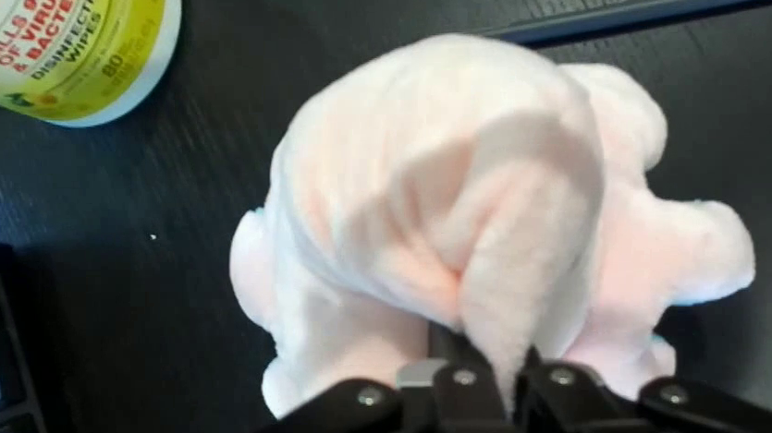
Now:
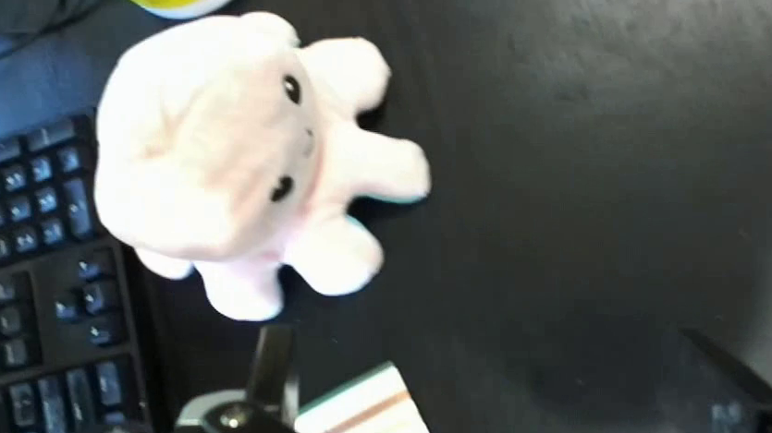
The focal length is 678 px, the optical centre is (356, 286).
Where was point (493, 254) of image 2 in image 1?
hidden
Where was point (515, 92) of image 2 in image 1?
hidden
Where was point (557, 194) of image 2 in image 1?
hidden
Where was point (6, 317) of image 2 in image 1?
out of view
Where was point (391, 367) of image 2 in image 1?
out of view
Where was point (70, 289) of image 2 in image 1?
out of view
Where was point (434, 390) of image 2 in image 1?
out of view
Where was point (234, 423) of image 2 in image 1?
on the gripper
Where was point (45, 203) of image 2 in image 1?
out of view
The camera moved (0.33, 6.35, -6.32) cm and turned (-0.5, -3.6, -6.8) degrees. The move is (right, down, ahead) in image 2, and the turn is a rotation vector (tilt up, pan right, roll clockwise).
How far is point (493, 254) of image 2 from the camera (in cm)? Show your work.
Match in image 1: hidden, so can't triangulate
Depth ≈ 33.9 cm
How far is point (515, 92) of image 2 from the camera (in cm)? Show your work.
Match in image 1: hidden, so can't triangulate
Depth ≈ 33.7 cm
